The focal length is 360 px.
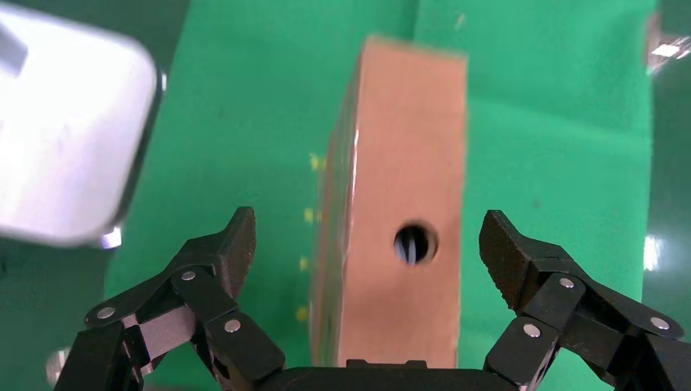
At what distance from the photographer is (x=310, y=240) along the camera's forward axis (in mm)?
390

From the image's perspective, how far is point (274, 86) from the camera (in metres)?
0.410

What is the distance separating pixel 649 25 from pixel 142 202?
25.28 inches

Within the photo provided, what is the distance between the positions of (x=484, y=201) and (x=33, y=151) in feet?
1.647

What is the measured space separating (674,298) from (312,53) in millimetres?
500

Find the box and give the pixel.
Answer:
(400, 219)

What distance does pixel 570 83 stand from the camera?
425 mm

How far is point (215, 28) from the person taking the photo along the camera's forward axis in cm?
41.7

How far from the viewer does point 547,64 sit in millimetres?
427

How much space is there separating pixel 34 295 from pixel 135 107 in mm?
225

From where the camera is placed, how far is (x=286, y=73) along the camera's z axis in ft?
1.353

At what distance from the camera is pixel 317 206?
0.394 m

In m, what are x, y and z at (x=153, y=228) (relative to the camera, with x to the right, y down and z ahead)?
(-0.206, 0.035, 0.381)

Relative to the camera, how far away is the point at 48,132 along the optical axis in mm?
394

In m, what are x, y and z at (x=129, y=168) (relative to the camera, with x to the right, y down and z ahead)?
(-0.238, -0.030, 0.393)
